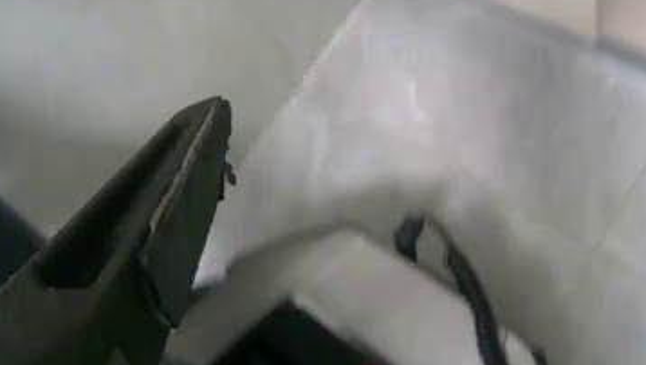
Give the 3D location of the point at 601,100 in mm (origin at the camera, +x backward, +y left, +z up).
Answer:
(-787, -399, 116)

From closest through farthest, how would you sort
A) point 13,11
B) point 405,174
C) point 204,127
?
point 204,127, point 13,11, point 405,174

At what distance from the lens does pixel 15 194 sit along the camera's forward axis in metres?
0.78

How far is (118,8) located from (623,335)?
29.02 inches

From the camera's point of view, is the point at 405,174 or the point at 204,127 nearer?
the point at 204,127

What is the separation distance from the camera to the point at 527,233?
801mm

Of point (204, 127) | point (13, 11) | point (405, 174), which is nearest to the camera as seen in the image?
point (204, 127)

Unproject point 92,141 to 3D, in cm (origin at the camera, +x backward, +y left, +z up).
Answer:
(-80.4, 28.7, 5.4)

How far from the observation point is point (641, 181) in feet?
2.44

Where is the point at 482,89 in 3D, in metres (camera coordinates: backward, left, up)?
(-0.883, -0.249, 0.144)

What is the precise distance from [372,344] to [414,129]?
1.153 ft

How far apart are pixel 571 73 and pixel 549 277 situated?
0.972ft

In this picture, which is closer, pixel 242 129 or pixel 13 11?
pixel 13 11

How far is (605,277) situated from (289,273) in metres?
0.41

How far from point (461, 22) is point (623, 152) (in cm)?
32.7

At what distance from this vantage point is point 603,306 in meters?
0.73

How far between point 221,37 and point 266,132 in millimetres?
217

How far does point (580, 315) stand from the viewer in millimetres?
747

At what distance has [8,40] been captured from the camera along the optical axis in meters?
0.67

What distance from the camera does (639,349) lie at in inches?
27.73

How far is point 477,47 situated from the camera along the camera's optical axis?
89.5 cm

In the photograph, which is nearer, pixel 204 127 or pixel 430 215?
pixel 204 127

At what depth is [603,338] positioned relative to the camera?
72.8 cm
